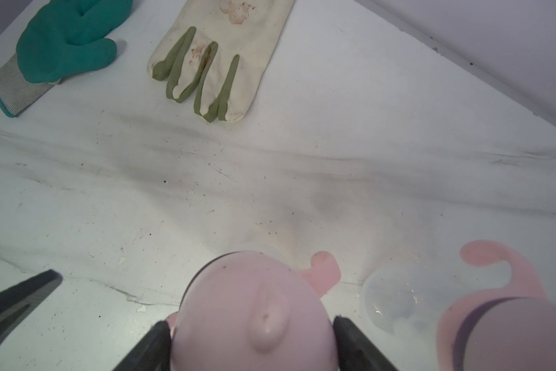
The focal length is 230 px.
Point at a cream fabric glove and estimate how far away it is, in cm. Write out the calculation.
Pixel: (212, 54)
Edges: (171, 27), (266, 67)
Apparent size = √((266 - 171)² + (67 - 27)²) = 103 px
Physical size ≈ 13.5 cm
Distance = focal length · physical size / apparent size = 230 · 13.5 / 103 = 30.1 cm
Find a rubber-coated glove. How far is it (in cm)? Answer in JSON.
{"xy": [63, 47], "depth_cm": 29.2}
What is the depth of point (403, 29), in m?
0.298
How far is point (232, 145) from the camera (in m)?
0.278
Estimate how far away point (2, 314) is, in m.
0.095
